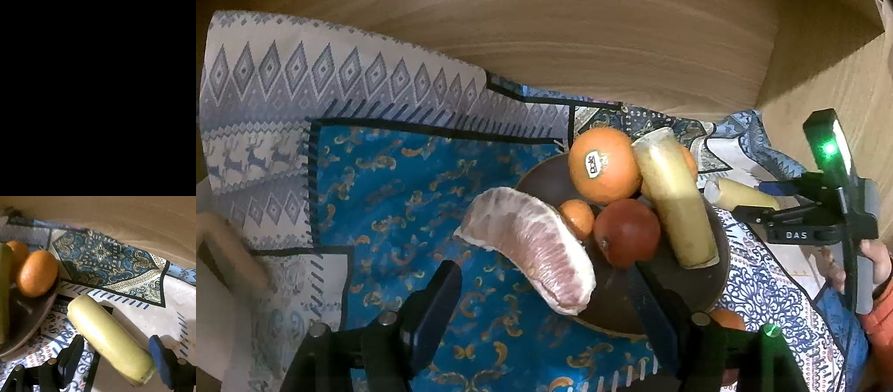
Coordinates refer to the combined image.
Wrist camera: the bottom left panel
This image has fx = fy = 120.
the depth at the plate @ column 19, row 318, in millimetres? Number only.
137

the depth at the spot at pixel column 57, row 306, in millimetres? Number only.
154

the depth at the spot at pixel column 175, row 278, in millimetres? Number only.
185

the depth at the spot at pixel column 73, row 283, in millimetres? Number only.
184

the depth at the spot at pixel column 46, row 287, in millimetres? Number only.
134

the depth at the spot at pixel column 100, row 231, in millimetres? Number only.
214

